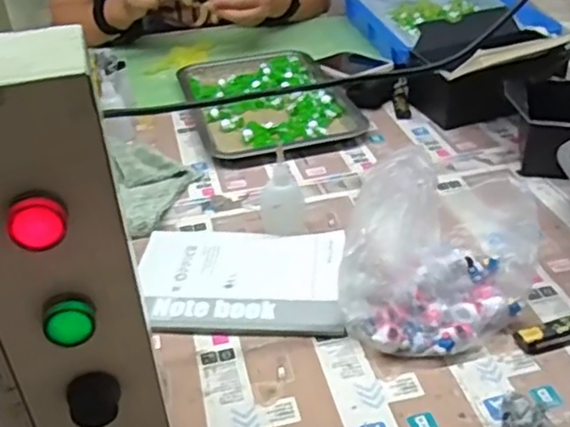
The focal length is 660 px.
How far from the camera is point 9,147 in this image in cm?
31.1

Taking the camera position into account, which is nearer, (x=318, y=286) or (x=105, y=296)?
(x=105, y=296)

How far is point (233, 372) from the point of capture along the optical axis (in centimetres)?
51.3

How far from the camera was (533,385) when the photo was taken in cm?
49.3

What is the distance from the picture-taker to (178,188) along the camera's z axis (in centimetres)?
73.3

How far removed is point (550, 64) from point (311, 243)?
382mm

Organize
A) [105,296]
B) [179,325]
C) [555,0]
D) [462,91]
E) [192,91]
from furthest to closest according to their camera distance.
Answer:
1. [555,0]
2. [192,91]
3. [462,91]
4. [179,325]
5. [105,296]

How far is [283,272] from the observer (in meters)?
0.600

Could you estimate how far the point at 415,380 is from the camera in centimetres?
50.0

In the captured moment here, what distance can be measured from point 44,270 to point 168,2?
2.920 ft

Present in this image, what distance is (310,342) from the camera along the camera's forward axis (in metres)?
0.535

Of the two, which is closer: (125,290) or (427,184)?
(125,290)

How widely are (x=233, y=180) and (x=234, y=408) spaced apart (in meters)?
0.328

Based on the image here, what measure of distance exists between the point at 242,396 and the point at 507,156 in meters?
0.451

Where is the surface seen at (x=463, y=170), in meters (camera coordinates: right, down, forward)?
(0.203, -0.049, 0.748)

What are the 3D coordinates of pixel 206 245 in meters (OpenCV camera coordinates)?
(-0.077, 0.031, 0.647)

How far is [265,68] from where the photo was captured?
3.137 feet

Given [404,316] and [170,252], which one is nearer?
[404,316]

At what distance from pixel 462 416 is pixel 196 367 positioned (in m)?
0.205

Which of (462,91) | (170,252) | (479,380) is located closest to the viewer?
(479,380)

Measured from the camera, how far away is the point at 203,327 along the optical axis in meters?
0.550

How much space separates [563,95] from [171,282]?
483 mm

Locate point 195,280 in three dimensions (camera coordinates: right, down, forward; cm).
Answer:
(-8.2, 6.1, 59.6)
